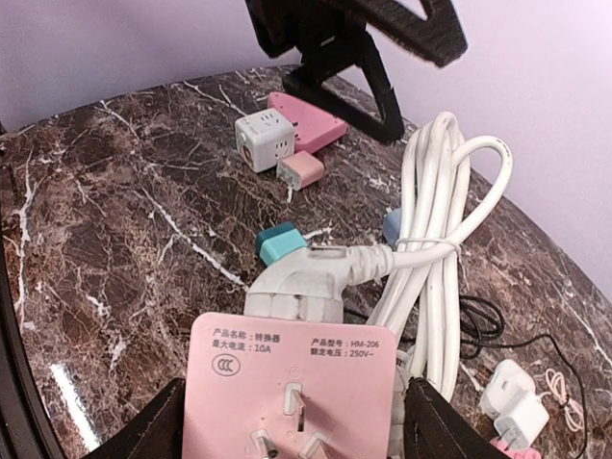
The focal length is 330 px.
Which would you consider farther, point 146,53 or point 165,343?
point 146,53

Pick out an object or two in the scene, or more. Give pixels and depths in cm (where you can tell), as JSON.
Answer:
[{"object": "cable", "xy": [441, 211]}, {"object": "small pink adapter", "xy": [300, 170], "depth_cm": 39.1}, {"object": "white cube", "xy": [263, 137], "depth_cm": 37.1}, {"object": "plug", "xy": [306, 278], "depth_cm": 10.0}, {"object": "teal adapter", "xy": [280, 240], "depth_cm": 31.1}, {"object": "socket", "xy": [287, 369], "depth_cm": 8.2}]

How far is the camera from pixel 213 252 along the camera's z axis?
31.6 centimetres

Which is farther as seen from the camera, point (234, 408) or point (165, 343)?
point (165, 343)

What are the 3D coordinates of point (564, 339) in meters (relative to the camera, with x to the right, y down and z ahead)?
(0.353, 0.148, 0.337)

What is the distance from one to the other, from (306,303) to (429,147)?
0.108 metres

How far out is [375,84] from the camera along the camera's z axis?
0.184 meters

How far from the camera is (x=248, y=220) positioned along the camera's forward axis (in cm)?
35.5

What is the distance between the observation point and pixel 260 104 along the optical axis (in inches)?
21.17

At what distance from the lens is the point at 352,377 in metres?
0.083

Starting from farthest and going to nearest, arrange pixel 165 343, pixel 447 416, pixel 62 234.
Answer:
pixel 62 234
pixel 165 343
pixel 447 416

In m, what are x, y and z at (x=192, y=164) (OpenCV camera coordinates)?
(-0.143, -0.083, 0.397)

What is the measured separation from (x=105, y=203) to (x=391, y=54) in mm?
622

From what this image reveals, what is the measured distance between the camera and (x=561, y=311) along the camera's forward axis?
1.218 ft

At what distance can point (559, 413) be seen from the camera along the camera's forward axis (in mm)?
262

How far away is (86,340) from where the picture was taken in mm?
223

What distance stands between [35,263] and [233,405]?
30.5 centimetres

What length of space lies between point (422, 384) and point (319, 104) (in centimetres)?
15.7
